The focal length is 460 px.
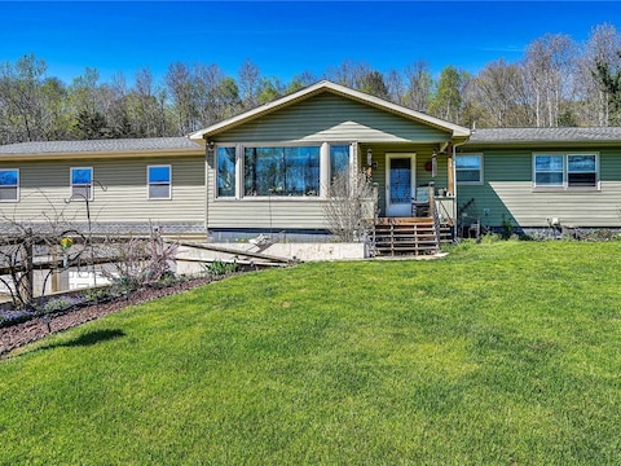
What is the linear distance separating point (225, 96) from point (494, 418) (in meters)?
41.8

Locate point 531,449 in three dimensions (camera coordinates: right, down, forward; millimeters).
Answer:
(1369, 1345, 2766)

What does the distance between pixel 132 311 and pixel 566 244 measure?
33.4 ft

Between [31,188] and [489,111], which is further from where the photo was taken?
[489,111]

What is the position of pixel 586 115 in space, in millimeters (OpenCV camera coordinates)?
(19998, -8480, 31939)

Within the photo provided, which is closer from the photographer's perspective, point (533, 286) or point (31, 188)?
point (533, 286)

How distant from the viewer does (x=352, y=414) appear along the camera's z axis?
3254 millimetres

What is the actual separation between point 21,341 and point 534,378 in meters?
5.35

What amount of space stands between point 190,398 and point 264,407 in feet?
1.97

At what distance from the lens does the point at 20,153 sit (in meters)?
17.1

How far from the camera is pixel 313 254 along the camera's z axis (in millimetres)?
10562

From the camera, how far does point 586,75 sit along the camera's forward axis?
106 feet

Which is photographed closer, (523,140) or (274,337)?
(274,337)

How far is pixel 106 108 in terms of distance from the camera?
1582 inches

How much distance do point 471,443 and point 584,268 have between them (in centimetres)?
553

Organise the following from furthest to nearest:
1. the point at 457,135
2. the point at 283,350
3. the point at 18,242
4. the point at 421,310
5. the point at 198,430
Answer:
the point at 457,135 > the point at 18,242 > the point at 421,310 > the point at 283,350 > the point at 198,430

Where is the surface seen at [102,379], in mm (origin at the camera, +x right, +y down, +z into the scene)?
(-1694, 1207, 3966)

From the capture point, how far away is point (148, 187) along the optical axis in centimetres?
1668

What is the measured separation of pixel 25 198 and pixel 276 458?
18.0m

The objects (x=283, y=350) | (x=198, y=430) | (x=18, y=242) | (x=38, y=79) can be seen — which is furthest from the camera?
(x=38, y=79)

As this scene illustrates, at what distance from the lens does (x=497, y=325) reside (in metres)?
4.81

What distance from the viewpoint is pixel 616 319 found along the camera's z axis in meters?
4.81

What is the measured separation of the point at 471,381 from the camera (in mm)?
3614
